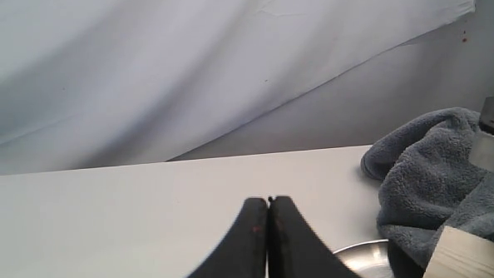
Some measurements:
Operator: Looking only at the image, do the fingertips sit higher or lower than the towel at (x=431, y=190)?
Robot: In the image, the fingertips appear lower than the towel at (x=431, y=190).
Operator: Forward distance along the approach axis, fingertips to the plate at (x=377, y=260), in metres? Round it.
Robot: That'd be 0.19 metres.
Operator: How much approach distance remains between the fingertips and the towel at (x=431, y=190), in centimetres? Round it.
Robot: Close to 20 centimetres.
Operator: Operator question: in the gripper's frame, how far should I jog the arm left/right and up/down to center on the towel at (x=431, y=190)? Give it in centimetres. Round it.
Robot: It's 14 centimetres right and 9 centimetres down.
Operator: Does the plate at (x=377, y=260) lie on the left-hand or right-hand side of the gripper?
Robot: I'm going with right.
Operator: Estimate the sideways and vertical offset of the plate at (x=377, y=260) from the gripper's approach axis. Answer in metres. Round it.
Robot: Move 0.09 metres right and 0.15 metres down.
